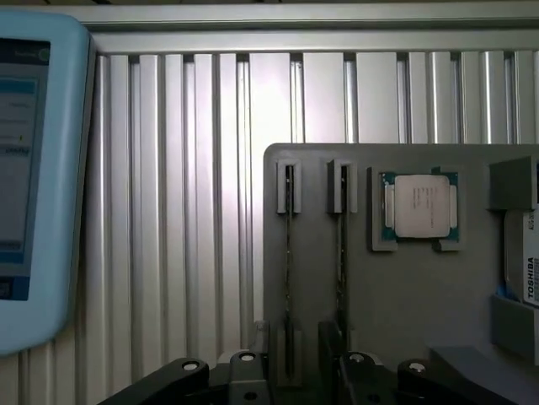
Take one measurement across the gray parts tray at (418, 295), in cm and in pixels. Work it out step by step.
Actual size ≈ 17.0 cm
Edge pixels: (264, 268), (501, 268)
Size in pixels = 501 − 264 = 237 px
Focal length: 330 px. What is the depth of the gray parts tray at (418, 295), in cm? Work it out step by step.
Depth = focal length × actual size ÷ size in pixels = 330 × 17.0 ÷ 237 = 23.7 cm
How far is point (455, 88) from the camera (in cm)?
24.9
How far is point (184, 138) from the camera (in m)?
0.243
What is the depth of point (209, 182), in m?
0.242
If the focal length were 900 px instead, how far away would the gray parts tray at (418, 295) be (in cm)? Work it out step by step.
Depth = focal length × actual size ÷ size in pixels = 900 × 17.0 ÷ 237 = 64.6 cm
